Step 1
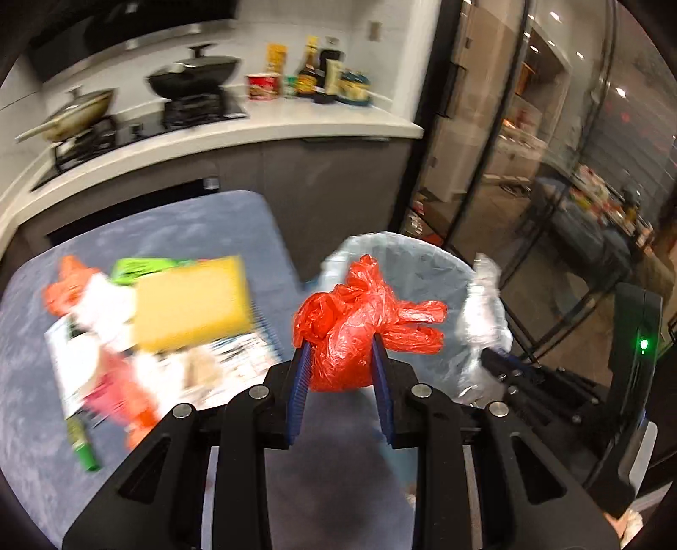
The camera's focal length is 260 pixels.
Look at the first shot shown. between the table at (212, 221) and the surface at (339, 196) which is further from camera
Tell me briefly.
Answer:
The surface at (339, 196), I'd say.
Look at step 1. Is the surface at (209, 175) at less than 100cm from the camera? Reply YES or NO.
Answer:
YES
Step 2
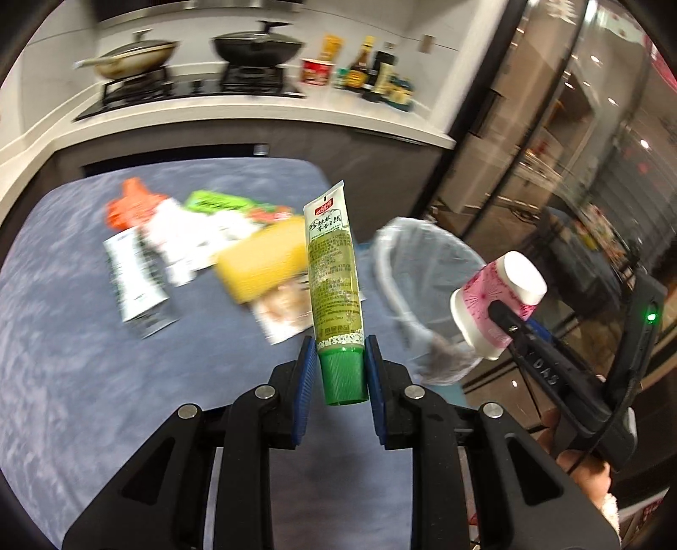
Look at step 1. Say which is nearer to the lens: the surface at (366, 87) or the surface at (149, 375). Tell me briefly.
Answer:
Should be the surface at (149, 375).
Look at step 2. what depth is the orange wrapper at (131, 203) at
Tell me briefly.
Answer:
About 25.8cm from the camera.
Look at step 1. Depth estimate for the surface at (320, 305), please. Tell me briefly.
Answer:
I'd estimate 12.6cm.
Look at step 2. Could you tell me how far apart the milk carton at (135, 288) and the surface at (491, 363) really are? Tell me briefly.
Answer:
The distance is about 108.1cm.
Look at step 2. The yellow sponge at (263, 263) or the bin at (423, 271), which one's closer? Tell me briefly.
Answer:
I'd say the yellow sponge.
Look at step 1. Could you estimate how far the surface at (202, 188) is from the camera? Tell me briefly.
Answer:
Roughly 59.8cm from the viewpoint.
